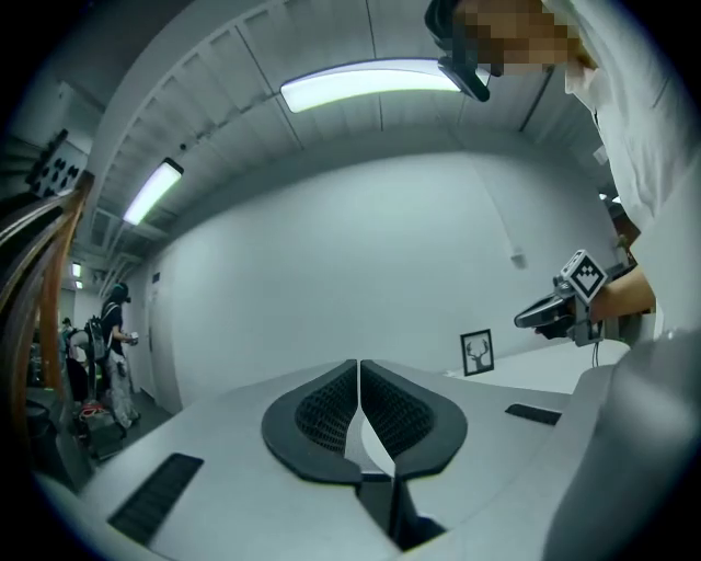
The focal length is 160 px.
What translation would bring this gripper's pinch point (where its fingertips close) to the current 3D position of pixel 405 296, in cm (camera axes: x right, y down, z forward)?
(27.0, 3.0, 73.0)

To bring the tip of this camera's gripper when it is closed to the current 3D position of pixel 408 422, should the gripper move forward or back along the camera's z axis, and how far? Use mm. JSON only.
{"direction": "back", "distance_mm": 46}

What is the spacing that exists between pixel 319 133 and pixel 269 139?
16.62 inches

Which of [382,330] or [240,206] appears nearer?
[382,330]

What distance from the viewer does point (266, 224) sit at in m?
1.103

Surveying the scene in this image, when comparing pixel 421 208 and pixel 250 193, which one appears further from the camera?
pixel 250 193

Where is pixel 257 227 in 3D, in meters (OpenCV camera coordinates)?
(-0.716, -0.402, 1.116)

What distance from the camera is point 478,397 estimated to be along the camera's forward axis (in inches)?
17.12

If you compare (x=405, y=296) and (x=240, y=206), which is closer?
(x=405, y=296)

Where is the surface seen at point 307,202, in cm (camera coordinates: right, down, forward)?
(-31.7, -54.6, 106.3)

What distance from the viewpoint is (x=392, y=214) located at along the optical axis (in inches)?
36.65

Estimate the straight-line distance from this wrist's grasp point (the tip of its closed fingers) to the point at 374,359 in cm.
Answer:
79.9

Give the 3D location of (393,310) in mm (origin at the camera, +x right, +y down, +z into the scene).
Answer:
(213, 157, 840)

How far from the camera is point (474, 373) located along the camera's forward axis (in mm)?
601

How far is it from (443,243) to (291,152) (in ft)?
4.765

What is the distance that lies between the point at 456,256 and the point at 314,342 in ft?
3.028

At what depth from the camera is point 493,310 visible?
730 millimetres

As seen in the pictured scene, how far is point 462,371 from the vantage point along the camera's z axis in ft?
2.177

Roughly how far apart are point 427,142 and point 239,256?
168.4 cm

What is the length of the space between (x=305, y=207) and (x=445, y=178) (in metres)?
0.968

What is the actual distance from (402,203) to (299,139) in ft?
3.499

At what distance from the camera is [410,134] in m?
1.024

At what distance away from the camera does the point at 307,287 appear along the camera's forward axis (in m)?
0.954

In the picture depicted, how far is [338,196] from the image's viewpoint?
1022 millimetres

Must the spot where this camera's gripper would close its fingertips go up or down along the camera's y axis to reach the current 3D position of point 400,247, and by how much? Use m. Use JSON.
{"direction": "up", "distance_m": 0.240}
